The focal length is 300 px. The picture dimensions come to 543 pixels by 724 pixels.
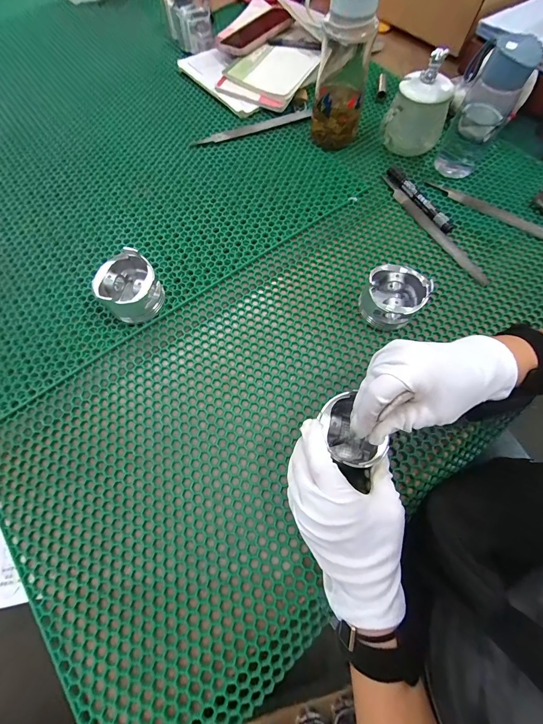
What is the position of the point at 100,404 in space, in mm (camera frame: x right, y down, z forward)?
(-201, 50, 353)

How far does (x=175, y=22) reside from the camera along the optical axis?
0.594 m

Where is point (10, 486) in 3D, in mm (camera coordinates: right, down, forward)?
(-278, 132, 321)

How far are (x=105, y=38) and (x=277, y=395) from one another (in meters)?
0.884

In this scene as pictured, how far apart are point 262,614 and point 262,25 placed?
3.457 ft

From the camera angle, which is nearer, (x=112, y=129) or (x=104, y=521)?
(x=104, y=521)

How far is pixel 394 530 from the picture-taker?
25.3 cm

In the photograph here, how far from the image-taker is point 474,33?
1.686ft

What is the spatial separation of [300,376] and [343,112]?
429mm

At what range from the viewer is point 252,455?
1.088 feet

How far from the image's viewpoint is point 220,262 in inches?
16.57

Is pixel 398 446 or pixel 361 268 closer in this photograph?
pixel 398 446

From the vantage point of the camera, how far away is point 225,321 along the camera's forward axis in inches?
15.43

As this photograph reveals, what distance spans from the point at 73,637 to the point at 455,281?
1.927 ft

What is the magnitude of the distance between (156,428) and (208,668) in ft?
0.727

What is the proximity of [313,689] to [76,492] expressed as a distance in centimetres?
69.8

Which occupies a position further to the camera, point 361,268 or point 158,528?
point 361,268

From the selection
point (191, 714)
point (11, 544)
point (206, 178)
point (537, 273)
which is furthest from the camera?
point (206, 178)

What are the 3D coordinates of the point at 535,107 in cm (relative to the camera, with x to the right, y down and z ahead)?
(46.2, -44.6, 50.8)

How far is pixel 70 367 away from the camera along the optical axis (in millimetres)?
365

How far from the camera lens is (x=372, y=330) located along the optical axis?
387mm

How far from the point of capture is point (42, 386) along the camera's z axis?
0.355m

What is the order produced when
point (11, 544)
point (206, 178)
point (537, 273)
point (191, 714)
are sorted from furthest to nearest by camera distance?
1. point (206, 178)
2. point (537, 273)
3. point (11, 544)
4. point (191, 714)
